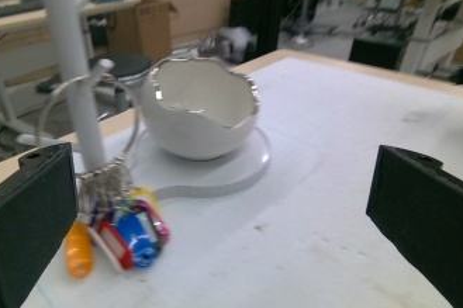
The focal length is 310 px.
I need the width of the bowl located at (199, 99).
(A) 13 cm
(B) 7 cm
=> (A)
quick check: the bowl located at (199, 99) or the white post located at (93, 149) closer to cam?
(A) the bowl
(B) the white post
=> (B)
